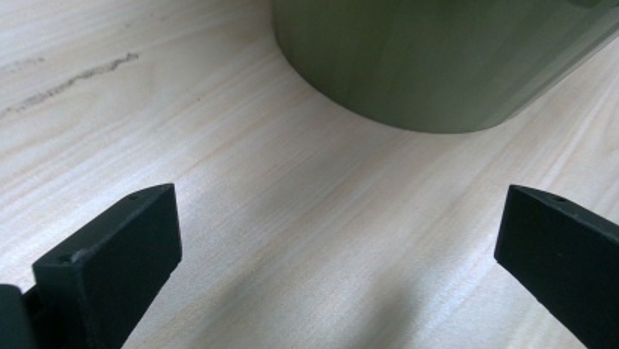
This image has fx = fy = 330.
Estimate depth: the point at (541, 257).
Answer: 78 millimeters.
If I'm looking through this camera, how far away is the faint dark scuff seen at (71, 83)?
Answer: 158 millimeters.
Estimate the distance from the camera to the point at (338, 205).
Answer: 141 millimeters.
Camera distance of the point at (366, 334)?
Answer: 117 millimeters.
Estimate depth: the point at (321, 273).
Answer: 126 millimeters.
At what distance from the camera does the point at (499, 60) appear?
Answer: 115 millimeters.
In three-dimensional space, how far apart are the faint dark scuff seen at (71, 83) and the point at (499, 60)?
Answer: 189 millimeters.
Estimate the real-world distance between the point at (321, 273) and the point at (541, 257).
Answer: 73 millimeters.
